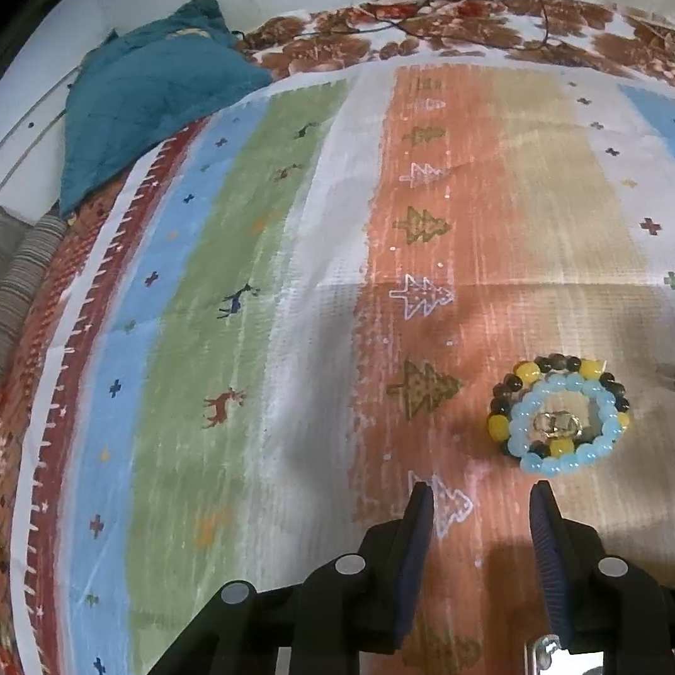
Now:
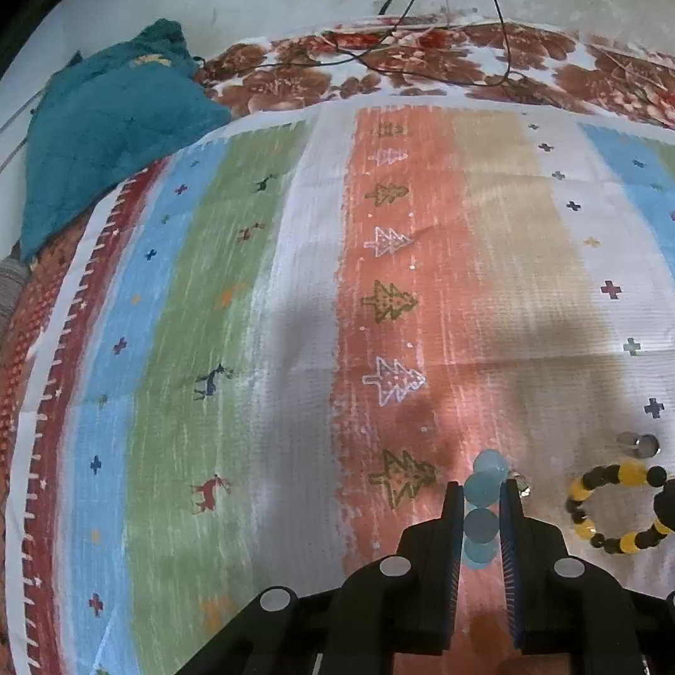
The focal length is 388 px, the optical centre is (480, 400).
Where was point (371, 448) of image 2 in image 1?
[392, 358]
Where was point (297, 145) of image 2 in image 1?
[337, 98]
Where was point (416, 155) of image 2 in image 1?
[454, 104]
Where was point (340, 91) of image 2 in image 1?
[379, 54]
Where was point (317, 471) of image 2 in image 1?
[333, 380]
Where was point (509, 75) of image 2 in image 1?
[547, 40]
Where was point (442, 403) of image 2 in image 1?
[470, 318]
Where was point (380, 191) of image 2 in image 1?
[417, 132]
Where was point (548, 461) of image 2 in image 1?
[581, 383]
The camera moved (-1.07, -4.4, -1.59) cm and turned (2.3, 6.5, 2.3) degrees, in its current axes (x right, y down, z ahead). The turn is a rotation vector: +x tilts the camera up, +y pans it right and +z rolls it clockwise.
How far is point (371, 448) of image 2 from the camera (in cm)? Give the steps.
In image 1: (392, 358)
Lens distortion: small
With the camera's turn undone = (392, 358) rotated by (-2.3, -6.5, -2.3) degrees = (343, 377)
Disparity in y = 377 − 448 = -71 px
Pixels from centre = 377 − 400 = -23 px
Depth = (focal length × move down − pixels from centre × move ahead) ÷ disparity = (388 × (-4.4) − (-23) × (-1.59)) ÷ (-71) = (-1707.2 − 36.57) ÷ (-71) = -1743.77 ÷ (-71) = 24.6 cm
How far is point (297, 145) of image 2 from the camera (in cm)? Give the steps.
In image 1: (337, 98)
Lens distortion: too large to triangulate
Estimated depth ≈ 35.7 cm
